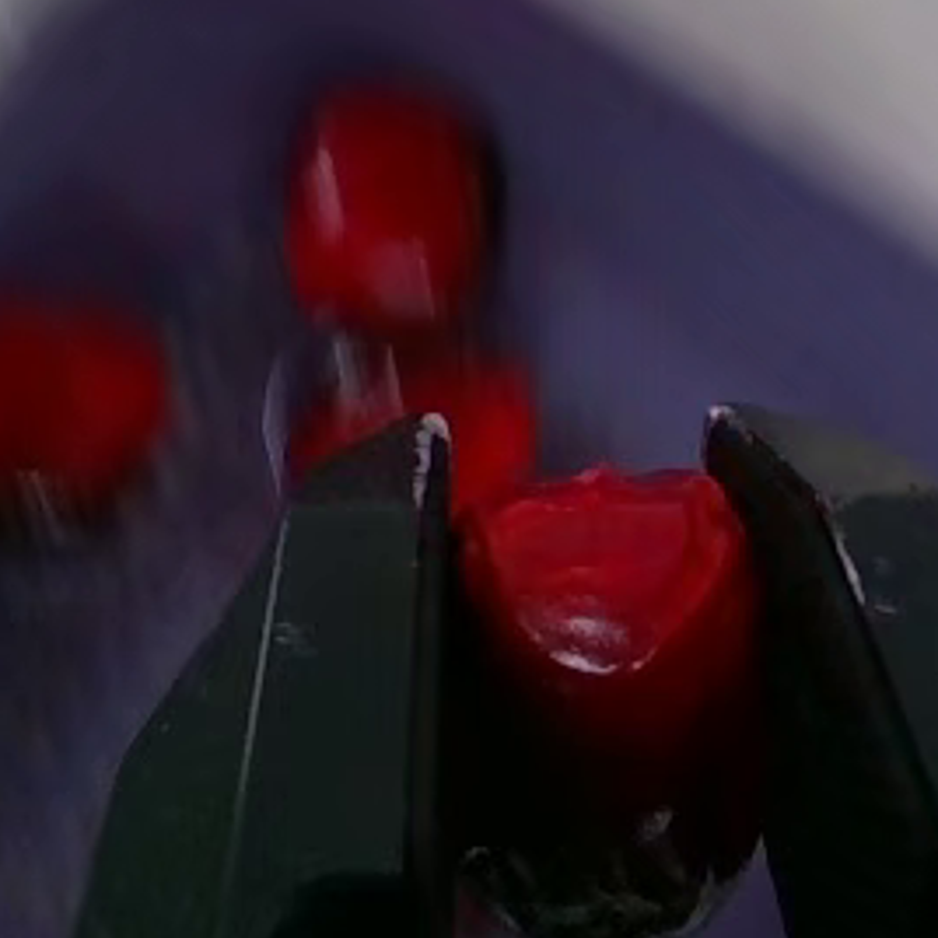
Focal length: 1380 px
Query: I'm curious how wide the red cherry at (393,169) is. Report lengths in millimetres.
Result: 31 mm
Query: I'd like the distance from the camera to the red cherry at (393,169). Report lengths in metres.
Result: 0.207 m
